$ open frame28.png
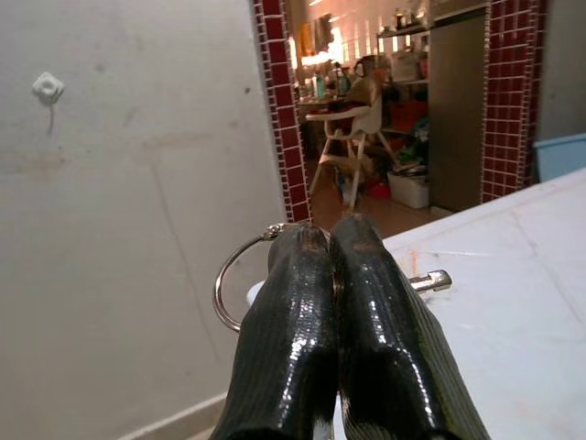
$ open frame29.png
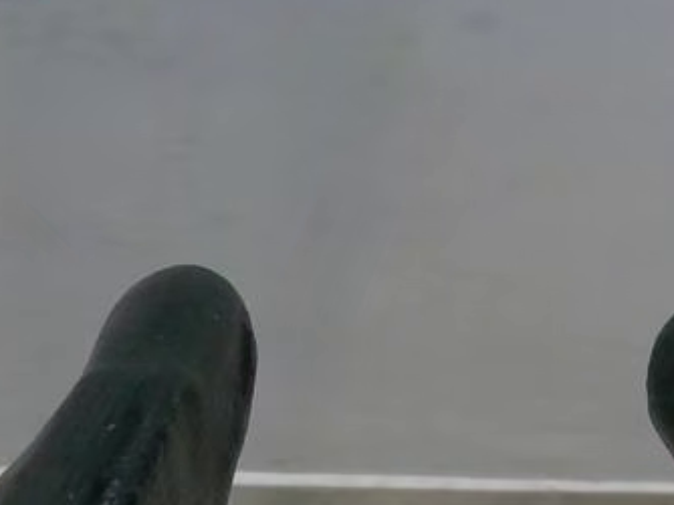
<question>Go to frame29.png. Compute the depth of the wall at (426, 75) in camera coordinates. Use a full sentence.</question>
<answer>The distance from the camera to the wall at (426, 75) is 80.0 centimeters.</answer>
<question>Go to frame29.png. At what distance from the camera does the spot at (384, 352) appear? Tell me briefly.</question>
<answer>The spot at (384, 352) is at a depth of 93.3 centimeters.</answer>
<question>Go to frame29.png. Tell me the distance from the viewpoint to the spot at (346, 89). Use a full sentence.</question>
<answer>In camera coordinates, the spot at (346, 89) has a depth of 80.4 centimeters.</answer>
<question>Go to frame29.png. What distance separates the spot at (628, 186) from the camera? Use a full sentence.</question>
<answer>The spot at (628, 186) appears at a camera distance of 85.3 centimeters.</answer>
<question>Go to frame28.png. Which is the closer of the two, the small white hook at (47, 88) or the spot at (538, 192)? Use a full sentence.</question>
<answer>In the depth comparison of the small white hook at (47, 88) and the spot at (538, 192), the closer one is the spot at (538, 192).</answer>
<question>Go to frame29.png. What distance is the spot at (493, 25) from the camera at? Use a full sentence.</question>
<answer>The range from the camera to the spot at (493, 25) is 78.5 centimeters.</answer>
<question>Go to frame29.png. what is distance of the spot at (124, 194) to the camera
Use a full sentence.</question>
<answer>From the look of it, the spot at (124, 194) is 84.1 centimeters from the camera.</answer>
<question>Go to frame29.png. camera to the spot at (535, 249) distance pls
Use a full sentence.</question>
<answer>The picture puts the spot at (535, 249) at a depth of 88.1 centimeters.</answer>
